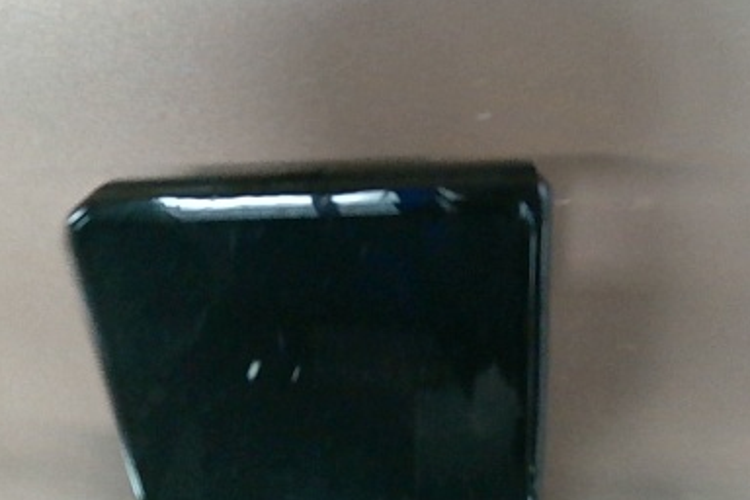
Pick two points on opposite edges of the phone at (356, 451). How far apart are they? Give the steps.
Physical size ≈ 7.0 cm
Endpoints: (127, 451), (538, 451)
Size in pixels = 538 - 127 = 411 px
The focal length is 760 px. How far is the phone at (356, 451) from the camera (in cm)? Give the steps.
Distance = focal length · physical size / size in pixels = 760 · 7.0 / 411 = 12.9 cm
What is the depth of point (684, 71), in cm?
11.4
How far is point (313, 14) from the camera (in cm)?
12.1
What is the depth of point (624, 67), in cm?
11.6
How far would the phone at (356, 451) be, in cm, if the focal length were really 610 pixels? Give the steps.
Distance = focal length · physical size / size in pixels = 610 · 7.0 / 411 = 10.4 cm
